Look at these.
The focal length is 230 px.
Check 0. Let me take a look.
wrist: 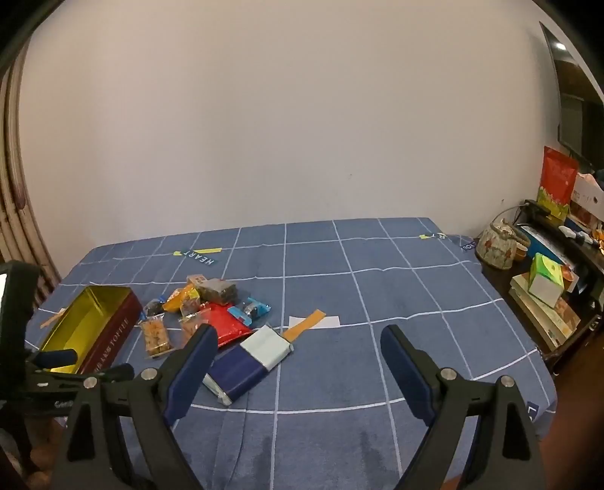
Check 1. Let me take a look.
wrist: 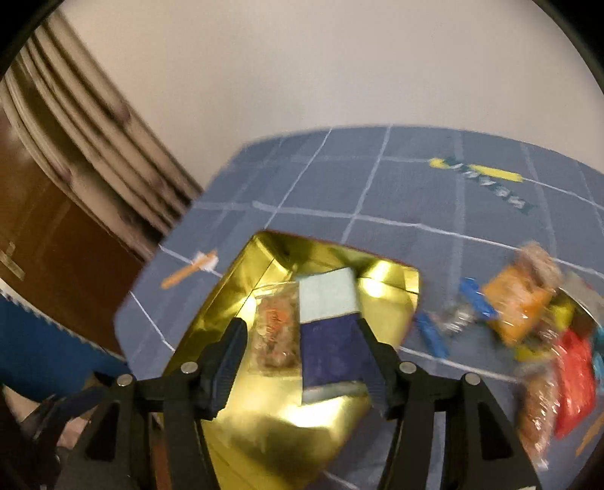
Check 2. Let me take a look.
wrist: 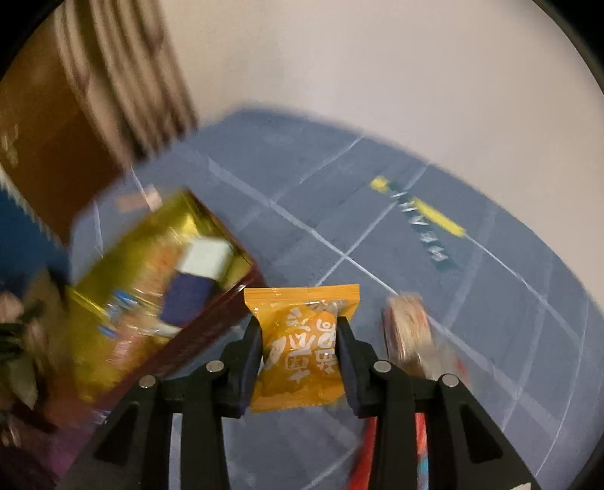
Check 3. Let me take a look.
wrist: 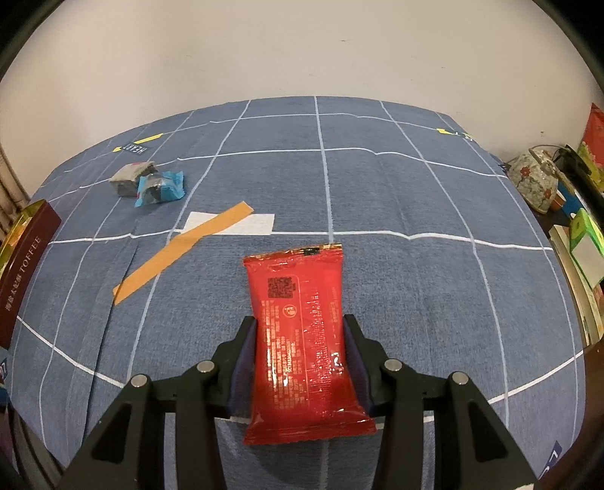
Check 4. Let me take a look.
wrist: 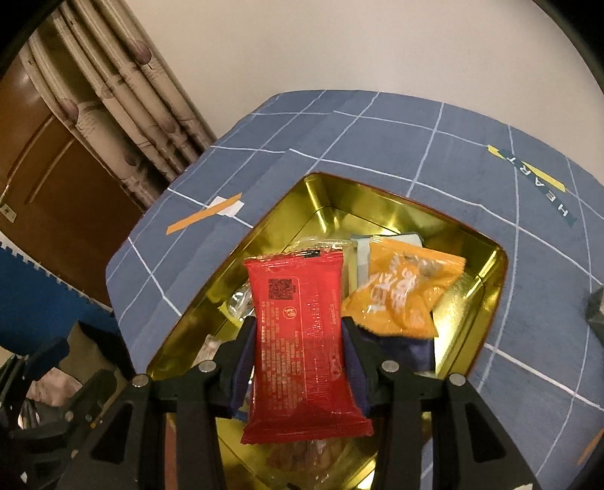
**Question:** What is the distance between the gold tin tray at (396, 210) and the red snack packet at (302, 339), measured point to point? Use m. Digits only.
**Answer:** 0.12

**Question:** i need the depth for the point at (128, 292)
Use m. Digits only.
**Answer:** 0.28

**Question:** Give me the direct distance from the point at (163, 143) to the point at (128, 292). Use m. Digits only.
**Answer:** 0.74

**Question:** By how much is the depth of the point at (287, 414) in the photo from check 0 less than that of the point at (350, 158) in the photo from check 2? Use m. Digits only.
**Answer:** 0.11

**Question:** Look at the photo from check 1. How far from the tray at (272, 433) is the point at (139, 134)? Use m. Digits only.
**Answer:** 1.08

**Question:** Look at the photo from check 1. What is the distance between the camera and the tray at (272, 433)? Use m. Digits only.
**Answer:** 0.16

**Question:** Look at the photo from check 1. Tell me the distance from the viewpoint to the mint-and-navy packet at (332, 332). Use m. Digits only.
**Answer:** 0.18

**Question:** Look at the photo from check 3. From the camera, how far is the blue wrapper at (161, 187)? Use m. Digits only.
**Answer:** 0.18

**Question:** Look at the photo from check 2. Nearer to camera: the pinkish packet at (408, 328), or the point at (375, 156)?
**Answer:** pinkish packet at (408, 328)

